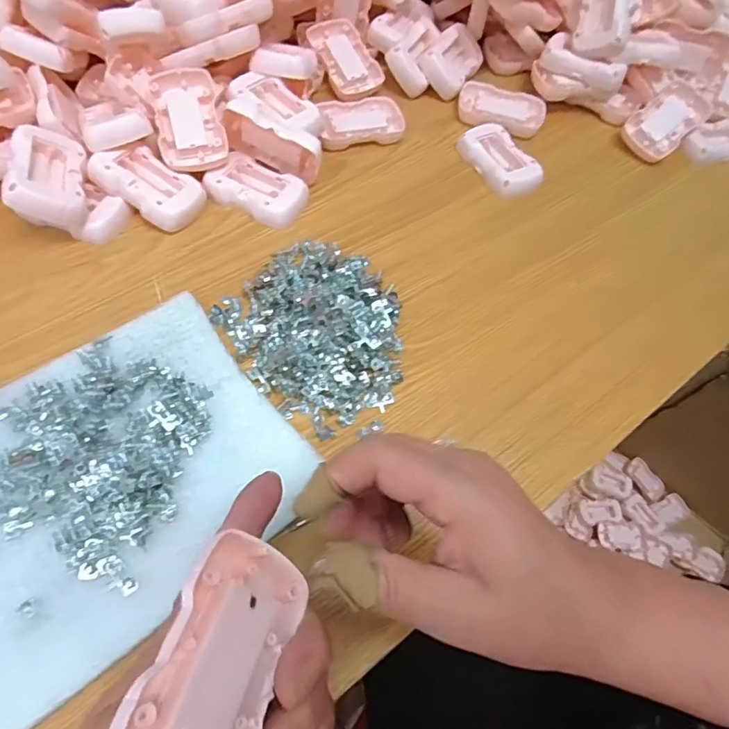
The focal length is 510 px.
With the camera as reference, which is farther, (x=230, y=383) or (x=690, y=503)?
(x=690, y=503)

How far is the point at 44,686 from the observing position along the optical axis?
26.3cm

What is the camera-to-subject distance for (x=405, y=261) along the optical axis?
0.439 meters

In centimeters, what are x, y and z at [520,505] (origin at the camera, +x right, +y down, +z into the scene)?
(6.3, 5.7, 20.6)

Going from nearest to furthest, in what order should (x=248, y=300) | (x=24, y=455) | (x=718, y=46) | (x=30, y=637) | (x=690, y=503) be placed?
(x=30, y=637), (x=24, y=455), (x=248, y=300), (x=718, y=46), (x=690, y=503)

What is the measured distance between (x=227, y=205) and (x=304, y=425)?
21.9cm

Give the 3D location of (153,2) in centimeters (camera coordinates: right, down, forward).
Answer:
(-19.7, -33.7, 47.8)

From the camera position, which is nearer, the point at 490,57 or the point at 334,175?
the point at 334,175

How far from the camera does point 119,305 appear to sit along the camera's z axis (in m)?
0.392

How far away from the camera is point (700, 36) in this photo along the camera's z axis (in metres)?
0.577

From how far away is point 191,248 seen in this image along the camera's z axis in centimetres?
42.4

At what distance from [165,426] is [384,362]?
0.155 meters

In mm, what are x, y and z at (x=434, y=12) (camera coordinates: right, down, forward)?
(83, -414, 605)

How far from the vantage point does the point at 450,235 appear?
45.8 cm

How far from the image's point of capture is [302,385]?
361 millimetres

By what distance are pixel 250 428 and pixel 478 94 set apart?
441 mm

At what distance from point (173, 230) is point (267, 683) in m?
0.343

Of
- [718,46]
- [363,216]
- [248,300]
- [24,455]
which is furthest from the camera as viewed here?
[718,46]

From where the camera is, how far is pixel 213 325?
0.383m

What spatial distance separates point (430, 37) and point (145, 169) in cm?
34.6

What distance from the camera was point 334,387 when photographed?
363mm

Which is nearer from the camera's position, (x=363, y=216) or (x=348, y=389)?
(x=348, y=389)

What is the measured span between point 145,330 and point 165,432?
8.6cm
